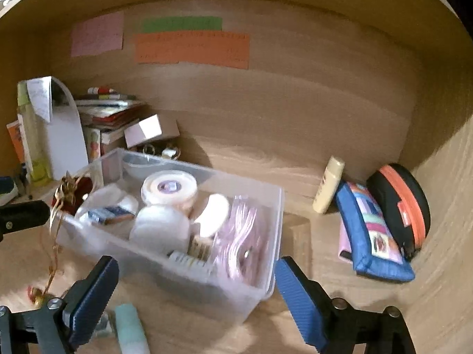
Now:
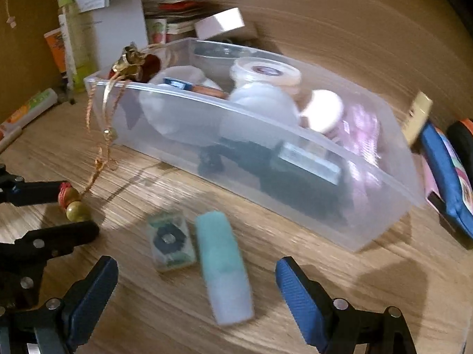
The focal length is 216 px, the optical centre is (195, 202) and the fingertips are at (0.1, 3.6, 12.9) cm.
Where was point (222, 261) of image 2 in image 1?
[131, 335]
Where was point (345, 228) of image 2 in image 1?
[223, 311]
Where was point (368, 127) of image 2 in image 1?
[242, 229]
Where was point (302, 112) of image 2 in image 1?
[196, 219]
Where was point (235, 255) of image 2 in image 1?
[140, 331]
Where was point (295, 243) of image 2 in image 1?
[187, 322]
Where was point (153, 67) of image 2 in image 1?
[85, 189]
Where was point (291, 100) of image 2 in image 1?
[181, 216]
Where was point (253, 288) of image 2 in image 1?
[153, 352]
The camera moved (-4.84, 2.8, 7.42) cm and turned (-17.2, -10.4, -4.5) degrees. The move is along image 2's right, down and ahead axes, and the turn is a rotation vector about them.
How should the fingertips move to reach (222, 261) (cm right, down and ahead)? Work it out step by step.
In image 1: (131, 335)
Lens distortion: too large to triangulate
Depth ≈ 11.8 cm
Right of the camera = (x - centre x) · depth / focal length = (222 - 195) · 11.8 / 216 = 1.5 cm
Down from the camera = (y - centre y) · depth / focal length = (261 - 202) · 11.8 / 216 = 3.2 cm
From the fingertips = (right, down, depth) - fingertips = (1.5, 3.2, 11.8) - (0.1, 3.6, 12.9) = (1.4, -0.4, -1.1) cm
Would closing now pinch that exact spot? yes
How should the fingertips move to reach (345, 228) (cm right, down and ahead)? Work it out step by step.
In image 1: (223, 311)
Lens distortion: too large to triangulate
Depth ≈ 11.9 cm
Right of the camera ≈ 10.1 cm
Down from the camera ≈ 1.7 cm
From the fingertips = (right, down, depth) - fingertips = (10.1, 1.7, 11.9) - (0.1, 3.6, 12.9) = (10.0, -1.9, -1.0) cm
Would closing now pinch that exact spot? no
